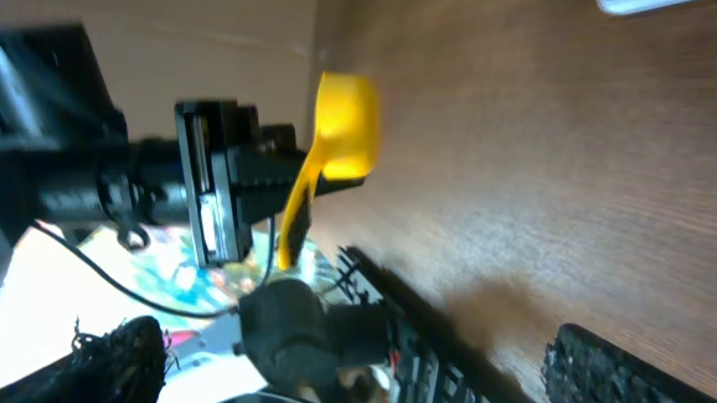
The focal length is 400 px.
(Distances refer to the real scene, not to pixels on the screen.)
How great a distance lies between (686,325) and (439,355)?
187 millimetres

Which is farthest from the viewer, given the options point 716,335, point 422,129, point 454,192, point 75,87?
point 422,129

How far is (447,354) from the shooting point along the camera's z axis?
0.343 meters

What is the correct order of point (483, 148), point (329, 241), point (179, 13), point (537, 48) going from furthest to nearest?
1. point (179, 13)
2. point (329, 241)
3. point (483, 148)
4. point (537, 48)

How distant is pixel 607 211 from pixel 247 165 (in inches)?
8.11

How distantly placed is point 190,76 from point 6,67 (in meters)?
0.655

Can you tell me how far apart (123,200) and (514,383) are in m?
0.291

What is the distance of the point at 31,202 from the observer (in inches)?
9.60

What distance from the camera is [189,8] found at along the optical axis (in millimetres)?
785

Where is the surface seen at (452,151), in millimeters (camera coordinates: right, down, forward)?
(86, -46, 368)

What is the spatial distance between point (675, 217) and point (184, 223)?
0.270 meters

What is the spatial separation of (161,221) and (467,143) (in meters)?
0.246

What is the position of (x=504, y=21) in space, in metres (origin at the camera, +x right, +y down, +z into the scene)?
(0.113, -0.140, 0.307)

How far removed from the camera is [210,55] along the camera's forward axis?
81.7cm

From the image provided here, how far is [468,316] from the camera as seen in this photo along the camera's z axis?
1.123ft

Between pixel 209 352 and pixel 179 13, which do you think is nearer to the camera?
pixel 209 352

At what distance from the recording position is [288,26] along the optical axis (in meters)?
0.844

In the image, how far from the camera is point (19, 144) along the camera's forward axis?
0.765ft

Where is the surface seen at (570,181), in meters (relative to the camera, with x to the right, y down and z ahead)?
(0.132, -0.013, 0.250)

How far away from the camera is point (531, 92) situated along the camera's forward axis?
28.0 cm

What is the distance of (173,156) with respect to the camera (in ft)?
0.783

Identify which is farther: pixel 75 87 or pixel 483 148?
pixel 483 148

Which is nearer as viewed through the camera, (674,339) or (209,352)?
(674,339)
